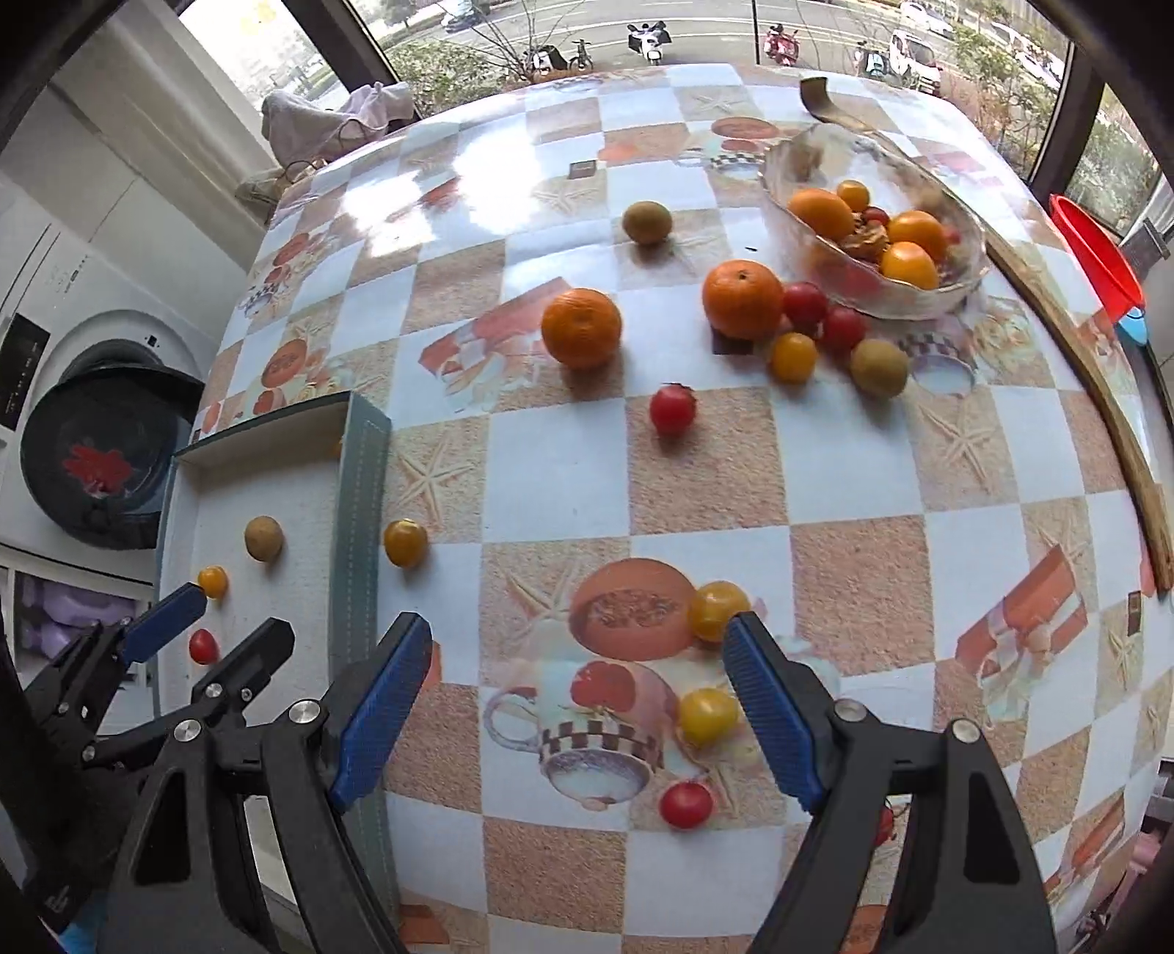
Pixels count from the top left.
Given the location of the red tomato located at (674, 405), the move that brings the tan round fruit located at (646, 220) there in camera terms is 3 millimeters to the right, 110 millimeters down and 28 millimeters back.
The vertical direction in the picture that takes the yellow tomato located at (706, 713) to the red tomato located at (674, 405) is up.
